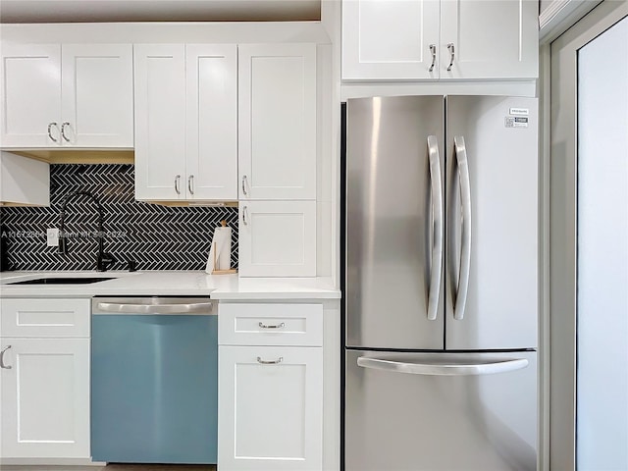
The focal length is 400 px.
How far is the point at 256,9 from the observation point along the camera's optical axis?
7.88 feet

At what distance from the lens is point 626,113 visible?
1489 mm

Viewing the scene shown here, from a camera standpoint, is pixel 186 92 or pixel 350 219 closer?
pixel 350 219

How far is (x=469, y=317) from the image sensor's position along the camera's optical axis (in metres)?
1.72

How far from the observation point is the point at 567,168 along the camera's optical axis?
176 centimetres

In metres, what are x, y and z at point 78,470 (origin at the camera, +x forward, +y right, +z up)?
(2.01, -1.19, -1.19)

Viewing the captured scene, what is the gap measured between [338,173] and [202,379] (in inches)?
45.6

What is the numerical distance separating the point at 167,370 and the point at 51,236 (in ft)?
4.58

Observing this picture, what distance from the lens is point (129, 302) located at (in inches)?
75.4

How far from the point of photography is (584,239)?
170 centimetres

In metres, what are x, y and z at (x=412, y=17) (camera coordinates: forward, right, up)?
(1.78, 0.44, 0.98)

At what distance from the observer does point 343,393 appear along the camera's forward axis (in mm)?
1812

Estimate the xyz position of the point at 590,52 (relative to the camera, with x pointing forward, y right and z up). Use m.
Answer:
(1.64, 1.13, 0.75)

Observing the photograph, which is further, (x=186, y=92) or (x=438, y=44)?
(x=186, y=92)

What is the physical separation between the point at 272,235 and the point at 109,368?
3.47ft

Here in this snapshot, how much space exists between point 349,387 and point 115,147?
1805 millimetres

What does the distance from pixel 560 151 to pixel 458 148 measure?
1.72ft

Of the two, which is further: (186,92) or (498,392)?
(186,92)

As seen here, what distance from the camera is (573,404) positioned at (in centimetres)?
175

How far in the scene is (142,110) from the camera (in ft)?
7.38

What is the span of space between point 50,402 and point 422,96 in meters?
2.24
